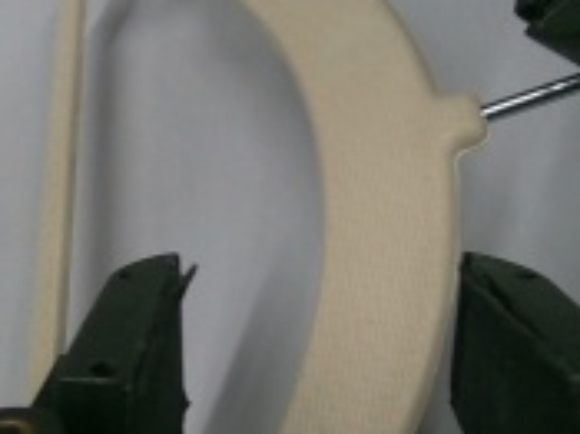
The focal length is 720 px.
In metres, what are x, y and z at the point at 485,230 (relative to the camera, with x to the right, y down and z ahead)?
(0.035, 0.003, 0.134)

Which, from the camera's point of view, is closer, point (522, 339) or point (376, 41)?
point (522, 339)

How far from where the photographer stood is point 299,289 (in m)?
0.132

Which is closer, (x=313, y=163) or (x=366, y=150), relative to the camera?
(x=366, y=150)

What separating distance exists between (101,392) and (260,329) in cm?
6.1

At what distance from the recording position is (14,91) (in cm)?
16.3

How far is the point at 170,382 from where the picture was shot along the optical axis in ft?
0.288

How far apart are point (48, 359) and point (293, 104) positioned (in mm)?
71

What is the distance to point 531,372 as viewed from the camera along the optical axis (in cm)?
7.7

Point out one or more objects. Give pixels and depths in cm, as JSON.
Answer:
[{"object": "metal hook stub", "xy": [535, 94], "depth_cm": 12.0}, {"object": "broad shoulder", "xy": [372, 273], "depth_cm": 10.3}]

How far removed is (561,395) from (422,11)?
108 millimetres

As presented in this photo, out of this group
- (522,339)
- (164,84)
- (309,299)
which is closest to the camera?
(522,339)

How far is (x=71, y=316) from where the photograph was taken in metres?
0.135

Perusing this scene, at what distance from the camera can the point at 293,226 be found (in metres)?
0.138

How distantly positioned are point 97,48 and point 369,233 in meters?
0.093

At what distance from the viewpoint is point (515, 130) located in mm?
143

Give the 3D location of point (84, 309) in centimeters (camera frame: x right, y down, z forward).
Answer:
(-4.0, 1.8, 13.5)

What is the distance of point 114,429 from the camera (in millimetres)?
70
